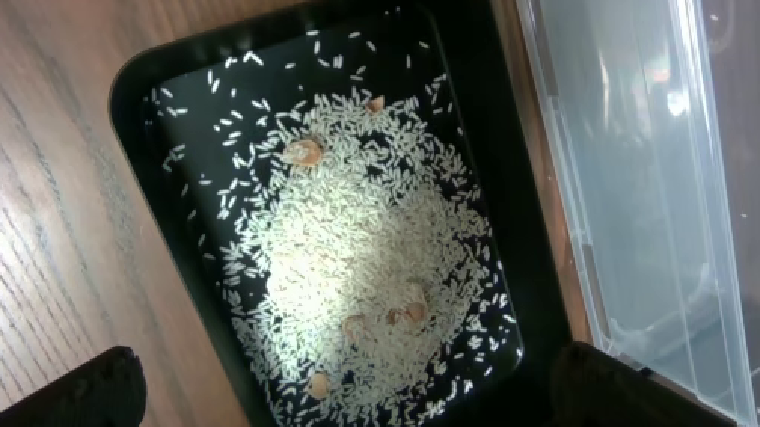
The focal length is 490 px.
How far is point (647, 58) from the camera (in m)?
0.328
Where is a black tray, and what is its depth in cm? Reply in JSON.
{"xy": [145, 91], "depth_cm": 23.0}
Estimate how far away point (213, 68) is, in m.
0.244
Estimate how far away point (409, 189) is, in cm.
28.8
